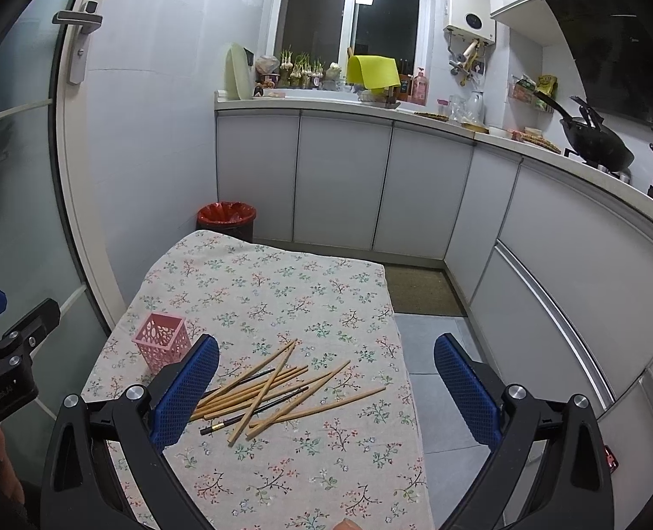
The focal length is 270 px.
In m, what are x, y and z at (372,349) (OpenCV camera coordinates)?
(0.090, 0.167, 0.498)

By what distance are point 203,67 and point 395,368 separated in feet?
3.974

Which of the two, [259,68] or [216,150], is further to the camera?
[259,68]

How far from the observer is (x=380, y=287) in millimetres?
670

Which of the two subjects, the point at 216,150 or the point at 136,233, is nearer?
the point at 136,233

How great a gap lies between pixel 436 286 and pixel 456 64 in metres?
1.375

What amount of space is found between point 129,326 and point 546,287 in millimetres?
1042

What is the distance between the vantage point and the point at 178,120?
0.741m

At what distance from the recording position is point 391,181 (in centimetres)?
112.7

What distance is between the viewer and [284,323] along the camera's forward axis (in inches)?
21.21

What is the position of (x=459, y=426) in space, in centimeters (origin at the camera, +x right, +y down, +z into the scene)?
(40.6, 49.5, 62.5)

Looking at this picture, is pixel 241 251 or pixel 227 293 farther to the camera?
pixel 241 251

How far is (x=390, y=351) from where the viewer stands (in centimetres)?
49.3

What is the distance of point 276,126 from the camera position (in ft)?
3.367

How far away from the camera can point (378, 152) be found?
106.4 cm

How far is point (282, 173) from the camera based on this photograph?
3.737 feet

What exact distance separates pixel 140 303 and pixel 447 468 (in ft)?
2.930

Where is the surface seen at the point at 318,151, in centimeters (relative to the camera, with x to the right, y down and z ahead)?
(-3.4, -49.4, 107.8)

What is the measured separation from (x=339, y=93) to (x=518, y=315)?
1.518m

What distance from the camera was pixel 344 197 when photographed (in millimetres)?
1183

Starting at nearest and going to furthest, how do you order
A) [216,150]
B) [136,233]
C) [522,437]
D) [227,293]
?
[522,437] < [227,293] < [136,233] < [216,150]

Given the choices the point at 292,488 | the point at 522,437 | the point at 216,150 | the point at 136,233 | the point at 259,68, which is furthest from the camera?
the point at 259,68

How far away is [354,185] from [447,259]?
0.619 meters
